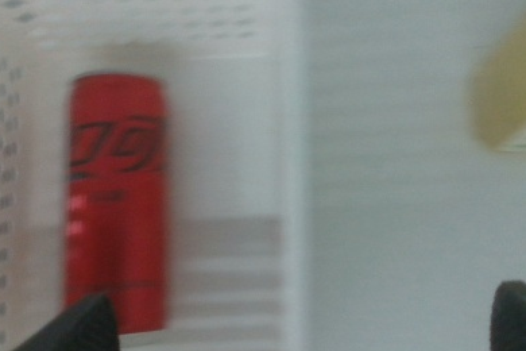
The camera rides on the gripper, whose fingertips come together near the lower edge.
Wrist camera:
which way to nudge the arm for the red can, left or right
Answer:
Left.
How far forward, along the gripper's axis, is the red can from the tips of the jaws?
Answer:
Roughly 6.9 inches.
